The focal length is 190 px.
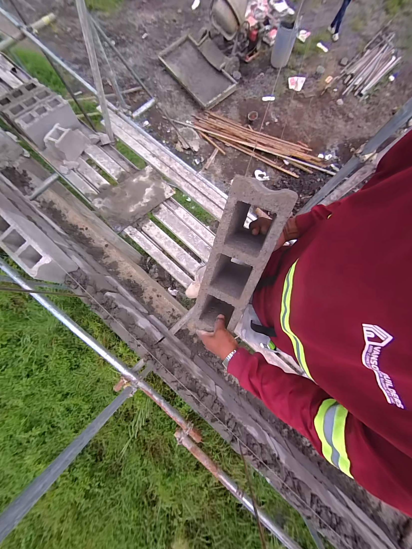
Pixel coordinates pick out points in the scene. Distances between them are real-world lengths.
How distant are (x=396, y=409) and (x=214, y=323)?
38.4cm

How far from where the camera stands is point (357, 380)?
0.768 ft

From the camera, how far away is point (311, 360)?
323 mm

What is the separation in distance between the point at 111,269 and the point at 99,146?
117.3 cm

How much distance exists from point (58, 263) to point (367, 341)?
1.20 meters

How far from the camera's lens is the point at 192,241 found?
5.151 feet

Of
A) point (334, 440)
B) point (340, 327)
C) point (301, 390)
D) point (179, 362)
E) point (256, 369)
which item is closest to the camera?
point (340, 327)

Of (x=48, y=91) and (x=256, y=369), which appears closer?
(x=256, y=369)

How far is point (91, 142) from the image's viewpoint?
1.76 metres

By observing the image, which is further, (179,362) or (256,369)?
(179,362)

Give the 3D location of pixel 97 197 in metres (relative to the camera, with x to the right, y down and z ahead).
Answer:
(-0.933, -0.663, 1.629)

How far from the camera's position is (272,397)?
0.38 meters

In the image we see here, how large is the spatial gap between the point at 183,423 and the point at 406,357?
5.067ft

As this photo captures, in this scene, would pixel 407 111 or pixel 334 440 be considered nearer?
pixel 334 440

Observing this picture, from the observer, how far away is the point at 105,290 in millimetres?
1156

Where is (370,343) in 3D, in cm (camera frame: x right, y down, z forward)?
(18.1, 7.6, 20.9)

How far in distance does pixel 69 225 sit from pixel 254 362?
6.464ft

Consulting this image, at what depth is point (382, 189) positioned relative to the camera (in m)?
0.21

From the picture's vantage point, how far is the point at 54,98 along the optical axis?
1.65 metres

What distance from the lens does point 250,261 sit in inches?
15.87

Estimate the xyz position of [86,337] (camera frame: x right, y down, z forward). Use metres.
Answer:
(-0.900, 0.471, 1.427)

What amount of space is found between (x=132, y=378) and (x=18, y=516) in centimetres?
86.9

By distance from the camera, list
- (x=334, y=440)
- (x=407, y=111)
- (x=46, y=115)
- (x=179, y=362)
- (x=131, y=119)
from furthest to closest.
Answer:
(x=131, y=119)
(x=46, y=115)
(x=179, y=362)
(x=407, y=111)
(x=334, y=440)
